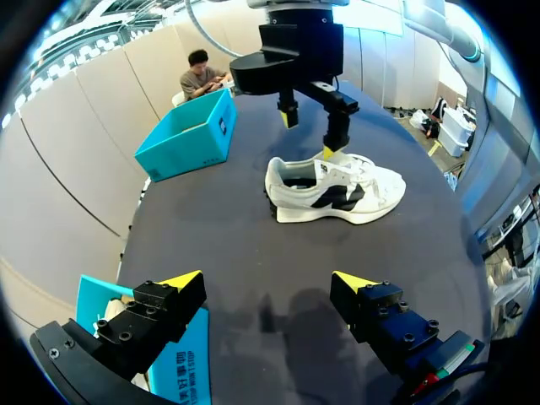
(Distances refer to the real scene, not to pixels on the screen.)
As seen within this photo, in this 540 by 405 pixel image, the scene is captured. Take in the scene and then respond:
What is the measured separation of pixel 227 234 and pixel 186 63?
2.506 metres

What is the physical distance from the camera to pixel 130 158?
154.4cm

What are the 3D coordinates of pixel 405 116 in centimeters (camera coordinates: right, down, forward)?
(199.8, -131.3, 177.5)

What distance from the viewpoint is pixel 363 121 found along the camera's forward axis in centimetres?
51.9

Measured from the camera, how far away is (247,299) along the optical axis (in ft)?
0.924

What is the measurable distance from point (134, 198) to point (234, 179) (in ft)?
5.938

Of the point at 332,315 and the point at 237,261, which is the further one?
the point at 237,261

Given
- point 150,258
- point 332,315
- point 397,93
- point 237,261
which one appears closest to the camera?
point 332,315

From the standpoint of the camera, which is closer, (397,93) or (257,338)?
(257,338)

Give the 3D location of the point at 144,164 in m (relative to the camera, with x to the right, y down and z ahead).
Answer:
(-0.417, -0.144, 0.485)

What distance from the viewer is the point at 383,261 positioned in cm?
26.3

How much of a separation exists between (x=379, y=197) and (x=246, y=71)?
0.970 feet

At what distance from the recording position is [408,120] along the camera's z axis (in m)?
1.720

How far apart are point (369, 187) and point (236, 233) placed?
276 mm

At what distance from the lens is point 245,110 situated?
745 millimetres

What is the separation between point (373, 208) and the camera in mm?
292

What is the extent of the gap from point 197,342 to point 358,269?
0.300m

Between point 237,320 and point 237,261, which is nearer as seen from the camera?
point 237,320

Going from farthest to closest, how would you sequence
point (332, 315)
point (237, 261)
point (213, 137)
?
point (213, 137) > point (237, 261) > point (332, 315)

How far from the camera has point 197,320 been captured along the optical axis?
0.239 meters

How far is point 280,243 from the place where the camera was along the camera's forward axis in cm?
33.3

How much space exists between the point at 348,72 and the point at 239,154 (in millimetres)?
2089

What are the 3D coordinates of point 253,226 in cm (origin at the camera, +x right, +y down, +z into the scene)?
(-3.1, 4.1, 36.8)
